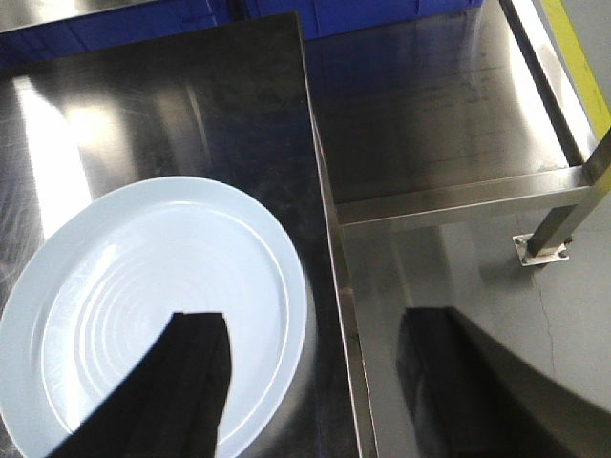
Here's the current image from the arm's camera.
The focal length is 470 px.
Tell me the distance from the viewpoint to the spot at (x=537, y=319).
The spot at (x=537, y=319) sits about 102.2 centimetres away.
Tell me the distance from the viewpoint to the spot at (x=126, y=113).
The spot at (x=126, y=113) sits about 37.7 centimetres away.
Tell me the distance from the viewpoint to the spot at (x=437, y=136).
The spot at (x=437, y=136) sits about 81.4 centimetres away.
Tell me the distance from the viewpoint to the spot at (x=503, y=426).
The spot at (x=503, y=426) sits about 7.5 centimetres away.
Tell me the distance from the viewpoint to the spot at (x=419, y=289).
The spot at (x=419, y=289) sits about 110.4 centimetres away.
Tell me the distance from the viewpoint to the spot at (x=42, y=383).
The spot at (x=42, y=383) sits about 27.9 centimetres away.
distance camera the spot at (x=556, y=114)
Maybe 78.9 centimetres.
